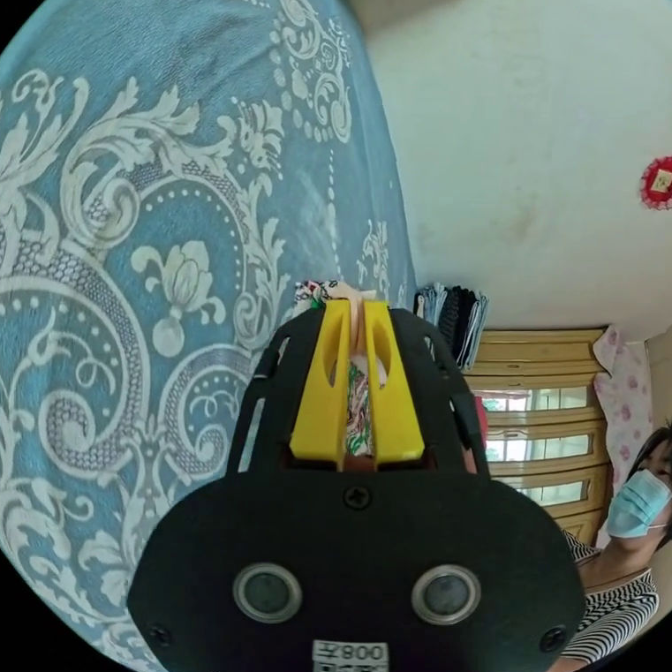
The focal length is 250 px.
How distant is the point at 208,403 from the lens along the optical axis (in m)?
0.143

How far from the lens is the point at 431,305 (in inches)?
49.01

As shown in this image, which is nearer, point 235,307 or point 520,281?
point 235,307

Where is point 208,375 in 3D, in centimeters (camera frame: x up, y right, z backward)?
(-2.6, -7.9, -14.4)

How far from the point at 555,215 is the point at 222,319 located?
1179mm

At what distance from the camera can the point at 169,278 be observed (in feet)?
0.374

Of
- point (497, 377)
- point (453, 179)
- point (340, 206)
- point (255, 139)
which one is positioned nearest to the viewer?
point (255, 139)

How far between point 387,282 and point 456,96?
0.564m

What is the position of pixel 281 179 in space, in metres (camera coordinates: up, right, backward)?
(0.138, -0.052, -0.192)

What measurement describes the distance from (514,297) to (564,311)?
0.517 meters

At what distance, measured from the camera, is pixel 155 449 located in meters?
0.106

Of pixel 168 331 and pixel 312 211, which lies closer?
pixel 168 331

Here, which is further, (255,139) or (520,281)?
(520,281)

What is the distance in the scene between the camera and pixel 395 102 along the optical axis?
0.469 meters

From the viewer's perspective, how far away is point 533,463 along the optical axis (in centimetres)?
143.1

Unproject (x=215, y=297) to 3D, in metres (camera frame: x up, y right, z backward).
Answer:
(0.023, -0.076, -0.145)

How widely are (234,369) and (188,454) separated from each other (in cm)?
6.4

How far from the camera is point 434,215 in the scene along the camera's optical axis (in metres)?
0.868

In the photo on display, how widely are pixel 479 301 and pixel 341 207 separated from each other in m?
1.120

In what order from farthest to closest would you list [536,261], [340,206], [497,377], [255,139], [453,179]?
[497,377]
[536,261]
[453,179]
[340,206]
[255,139]

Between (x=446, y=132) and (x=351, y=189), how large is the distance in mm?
495

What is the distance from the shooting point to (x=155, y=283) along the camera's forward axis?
0.106 m

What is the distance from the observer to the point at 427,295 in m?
1.260
